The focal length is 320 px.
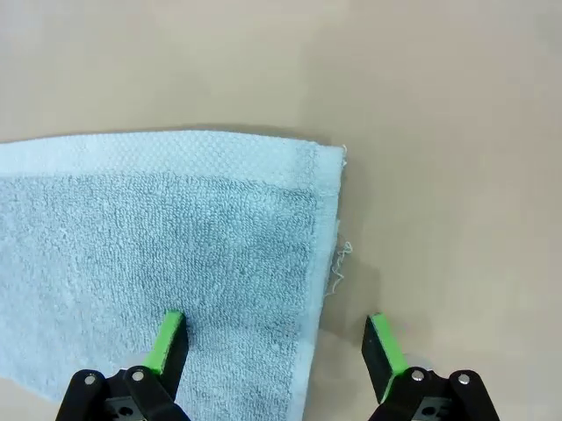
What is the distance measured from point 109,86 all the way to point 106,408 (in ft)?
0.399

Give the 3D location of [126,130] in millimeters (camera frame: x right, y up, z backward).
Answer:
(-65, 36, -118)

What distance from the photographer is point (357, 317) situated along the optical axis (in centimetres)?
13.9

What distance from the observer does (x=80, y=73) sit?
111mm

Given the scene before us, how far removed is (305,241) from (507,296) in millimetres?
113

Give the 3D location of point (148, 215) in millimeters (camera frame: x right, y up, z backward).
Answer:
(-57, 1, -129)

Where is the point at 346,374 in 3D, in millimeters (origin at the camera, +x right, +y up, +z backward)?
(34, -83, -152)

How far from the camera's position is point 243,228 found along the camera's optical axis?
12.8 centimetres

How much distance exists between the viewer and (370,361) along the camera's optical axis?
4.44 inches

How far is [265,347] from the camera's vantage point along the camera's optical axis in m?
0.147

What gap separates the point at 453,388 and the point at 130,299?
0.477 feet

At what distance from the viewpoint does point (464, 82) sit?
10.4 cm

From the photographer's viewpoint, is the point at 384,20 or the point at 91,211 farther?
the point at 91,211

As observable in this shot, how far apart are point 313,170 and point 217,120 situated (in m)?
0.041

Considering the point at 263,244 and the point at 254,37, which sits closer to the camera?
the point at 254,37

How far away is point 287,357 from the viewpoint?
0.148 meters

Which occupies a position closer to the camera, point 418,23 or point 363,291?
point 418,23

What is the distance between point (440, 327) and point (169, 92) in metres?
0.164

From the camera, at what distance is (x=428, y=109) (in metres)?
0.108

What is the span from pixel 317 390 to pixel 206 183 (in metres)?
0.124

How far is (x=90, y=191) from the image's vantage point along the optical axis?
0.419ft
